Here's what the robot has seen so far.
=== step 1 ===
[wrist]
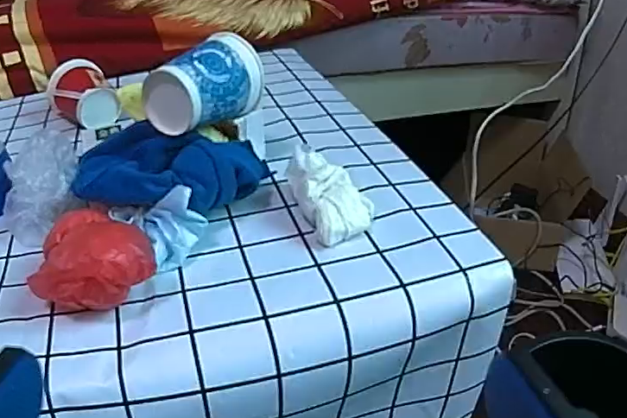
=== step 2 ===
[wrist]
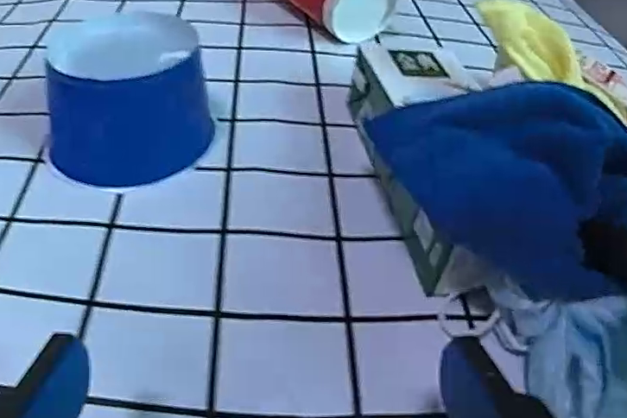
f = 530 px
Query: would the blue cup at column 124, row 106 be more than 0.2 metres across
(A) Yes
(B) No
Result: (B)
